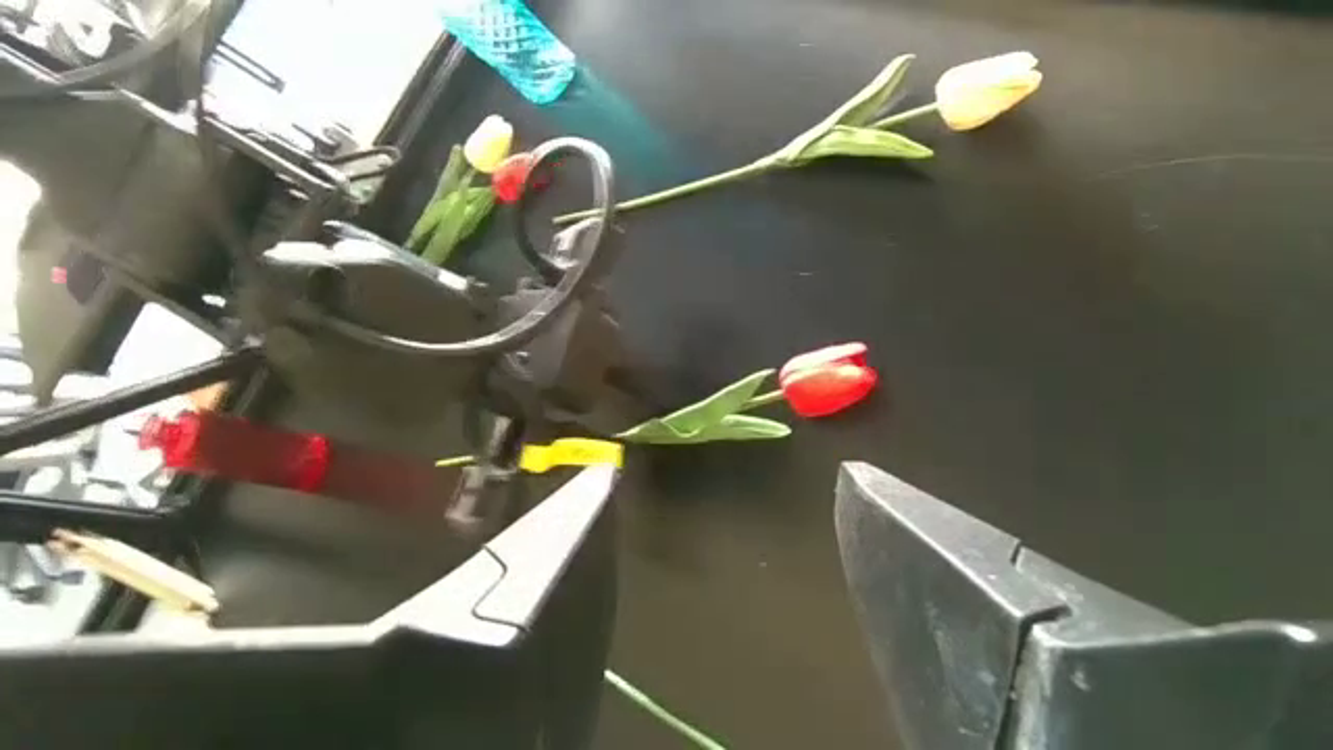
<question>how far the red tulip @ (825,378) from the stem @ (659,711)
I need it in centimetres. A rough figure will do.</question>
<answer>20 cm or so.</answer>
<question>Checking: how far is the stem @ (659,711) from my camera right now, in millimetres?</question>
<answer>The depth is 363 mm.</answer>
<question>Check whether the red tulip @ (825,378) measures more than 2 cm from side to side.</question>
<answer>yes</answer>
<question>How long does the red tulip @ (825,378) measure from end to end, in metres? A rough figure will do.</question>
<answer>Roughly 0.04 m at its longest.</answer>
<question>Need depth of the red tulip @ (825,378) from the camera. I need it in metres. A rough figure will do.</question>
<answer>About 0.34 m.</answer>
